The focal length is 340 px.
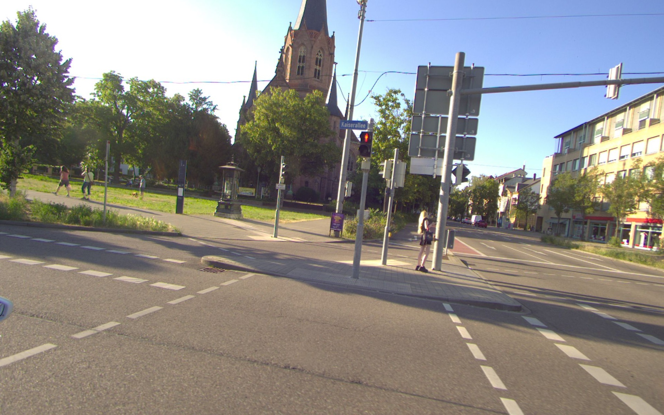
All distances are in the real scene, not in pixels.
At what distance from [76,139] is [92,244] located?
53.3 m

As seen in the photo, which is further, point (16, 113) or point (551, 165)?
point (551, 165)

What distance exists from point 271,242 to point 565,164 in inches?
2825

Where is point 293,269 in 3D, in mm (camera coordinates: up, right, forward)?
(-1199, -937, 8035)

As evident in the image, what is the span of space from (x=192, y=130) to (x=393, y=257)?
147 feet

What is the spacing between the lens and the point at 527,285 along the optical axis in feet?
32.4

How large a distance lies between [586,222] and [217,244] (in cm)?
6936

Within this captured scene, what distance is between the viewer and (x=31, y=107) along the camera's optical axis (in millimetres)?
12542

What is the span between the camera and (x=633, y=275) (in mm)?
15040

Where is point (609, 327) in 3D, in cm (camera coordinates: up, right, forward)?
(-192, 497, 615)

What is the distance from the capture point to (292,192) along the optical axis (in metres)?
62.0

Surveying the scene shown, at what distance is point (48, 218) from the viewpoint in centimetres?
1218

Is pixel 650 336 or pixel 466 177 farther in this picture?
pixel 466 177

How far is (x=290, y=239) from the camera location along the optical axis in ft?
51.2

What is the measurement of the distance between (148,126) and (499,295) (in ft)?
190

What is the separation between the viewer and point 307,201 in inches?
2428

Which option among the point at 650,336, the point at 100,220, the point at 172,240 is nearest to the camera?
the point at 650,336

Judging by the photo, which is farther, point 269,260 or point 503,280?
point 503,280

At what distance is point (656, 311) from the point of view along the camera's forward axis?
7.96m

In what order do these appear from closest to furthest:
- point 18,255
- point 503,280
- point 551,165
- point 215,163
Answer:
point 18,255, point 503,280, point 215,163, point 551,165

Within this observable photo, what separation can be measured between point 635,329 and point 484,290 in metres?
2.67

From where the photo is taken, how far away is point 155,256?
7.99 meters

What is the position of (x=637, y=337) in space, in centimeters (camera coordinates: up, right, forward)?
(-193, 508, 569)
